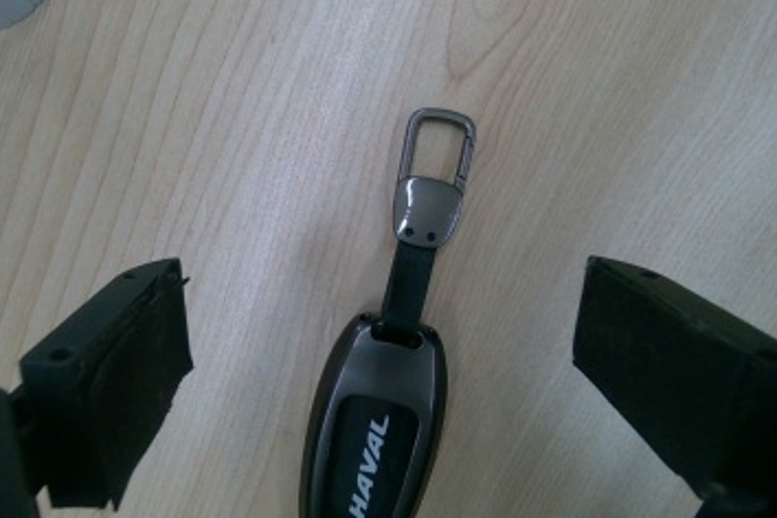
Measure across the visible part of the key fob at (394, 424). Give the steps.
True span ≈ 3.9 cm
Opposite edges: (313, 411), (439, 432)
Span in pixels = √((439 − 313)² + (432 − 411)²) = 128 px
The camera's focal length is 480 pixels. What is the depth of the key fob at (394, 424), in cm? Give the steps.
Depth = focal length × true span / span in pixels = 480 × 3.9 / 128 = 14.6 cm
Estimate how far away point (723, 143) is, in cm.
14.2
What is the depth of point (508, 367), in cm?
15.7
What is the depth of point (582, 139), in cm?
14.6
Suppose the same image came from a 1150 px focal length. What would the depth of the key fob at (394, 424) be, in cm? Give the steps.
Depth = focal length × true span / span in pixels = 1150 × 3.9 / 128 = 35.0 cm
